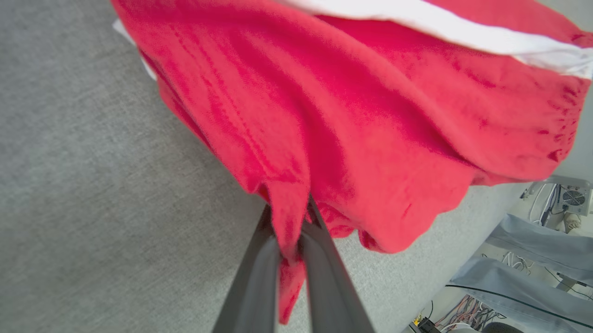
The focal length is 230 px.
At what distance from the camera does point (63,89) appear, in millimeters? 82
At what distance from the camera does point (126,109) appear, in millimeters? 91
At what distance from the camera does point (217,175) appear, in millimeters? 111
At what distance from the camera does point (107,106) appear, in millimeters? 89
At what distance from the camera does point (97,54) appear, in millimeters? 85
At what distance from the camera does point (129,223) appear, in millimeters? 98
